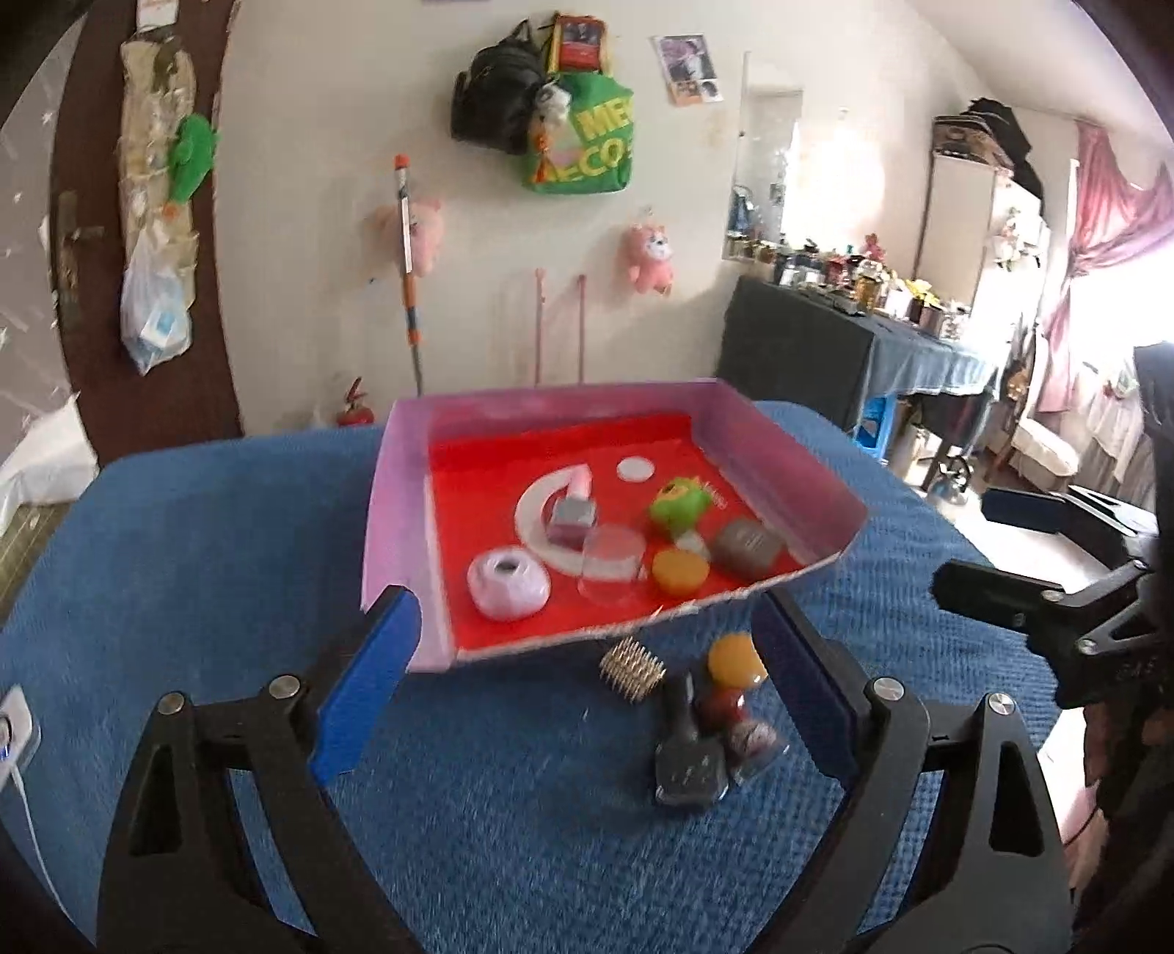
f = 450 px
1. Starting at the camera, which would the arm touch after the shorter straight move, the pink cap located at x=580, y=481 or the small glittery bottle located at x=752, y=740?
the small glittery bottle
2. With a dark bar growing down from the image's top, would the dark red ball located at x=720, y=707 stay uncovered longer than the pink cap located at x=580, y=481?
yes
